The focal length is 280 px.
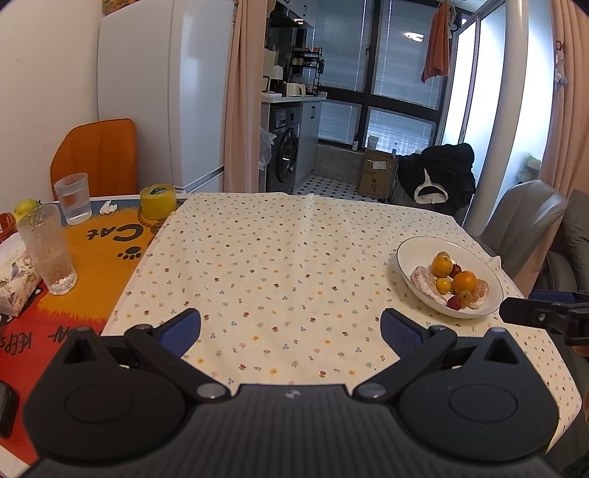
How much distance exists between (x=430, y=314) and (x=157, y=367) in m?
0.385

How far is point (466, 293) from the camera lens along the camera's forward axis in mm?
360

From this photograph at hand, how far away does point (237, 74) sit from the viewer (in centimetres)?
106.9

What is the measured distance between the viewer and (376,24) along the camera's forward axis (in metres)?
2.014

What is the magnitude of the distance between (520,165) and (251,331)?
155.4 centimetres

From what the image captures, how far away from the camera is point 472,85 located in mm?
1419

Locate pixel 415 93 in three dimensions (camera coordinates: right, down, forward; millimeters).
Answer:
(1263, -1556, 2283)

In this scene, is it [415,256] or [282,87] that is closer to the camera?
[415,256]

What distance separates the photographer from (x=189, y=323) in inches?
4.62

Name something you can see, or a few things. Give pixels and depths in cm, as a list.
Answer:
- bare floral cloth (279, 257): 44.9 cm
- yellow tape roll (158, 201): 50.7 cm

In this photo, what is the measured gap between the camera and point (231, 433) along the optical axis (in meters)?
0.044

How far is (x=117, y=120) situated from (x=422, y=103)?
2676 mm

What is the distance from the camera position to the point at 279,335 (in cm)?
31.5

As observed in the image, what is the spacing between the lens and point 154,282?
36.1cm

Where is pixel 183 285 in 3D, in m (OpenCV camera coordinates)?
(-0.152, 0.056, 0.360)

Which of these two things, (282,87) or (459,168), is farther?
(282,87)

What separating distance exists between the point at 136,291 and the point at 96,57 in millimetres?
1245

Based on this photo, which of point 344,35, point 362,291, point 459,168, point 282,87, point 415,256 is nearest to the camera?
point 362,291
